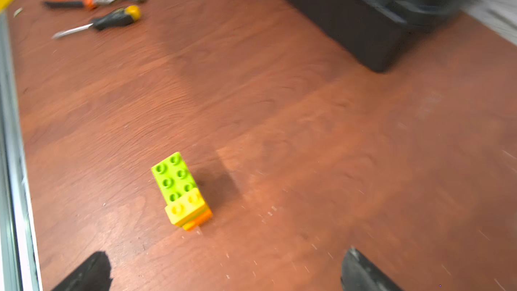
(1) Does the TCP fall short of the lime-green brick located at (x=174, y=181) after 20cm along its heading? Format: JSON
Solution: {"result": false}
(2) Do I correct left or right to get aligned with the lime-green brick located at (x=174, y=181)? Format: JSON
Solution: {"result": "left"}
